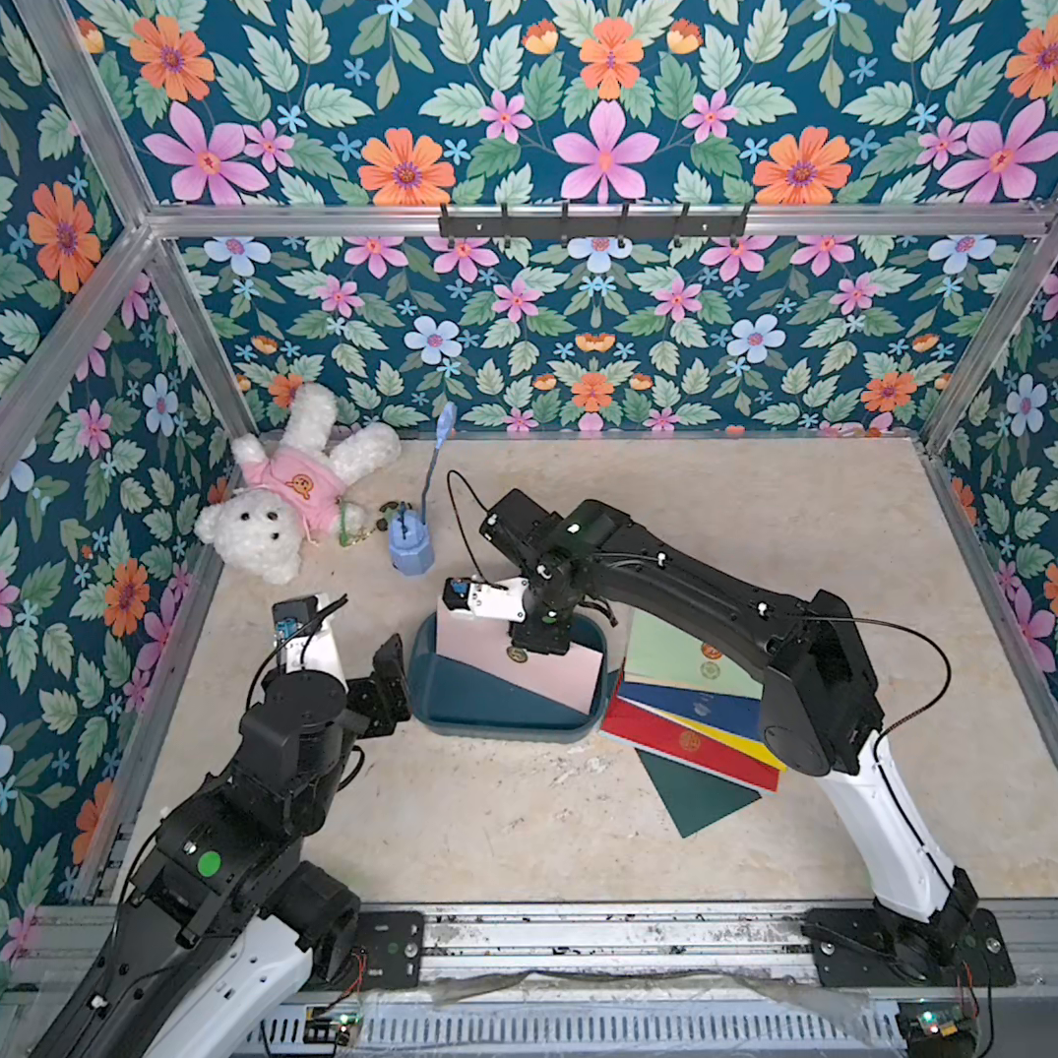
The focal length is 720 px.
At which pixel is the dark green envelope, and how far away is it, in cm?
(692, 798), 85.6 cm
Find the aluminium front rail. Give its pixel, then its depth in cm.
(481, 970), 74.0 cm
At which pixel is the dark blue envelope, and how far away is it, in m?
(747, 715), 0.912 m
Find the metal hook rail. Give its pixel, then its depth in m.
(623, 225), 0.932 m
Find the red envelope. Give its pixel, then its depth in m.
(629, 722), 0.916 m
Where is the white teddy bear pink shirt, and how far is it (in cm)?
(291, 496), 104.2 cm
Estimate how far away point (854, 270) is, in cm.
102.4
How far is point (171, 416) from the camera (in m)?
1.057
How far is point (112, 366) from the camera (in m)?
0.926
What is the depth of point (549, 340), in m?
1.123
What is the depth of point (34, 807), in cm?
78.9
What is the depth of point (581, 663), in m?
0.865
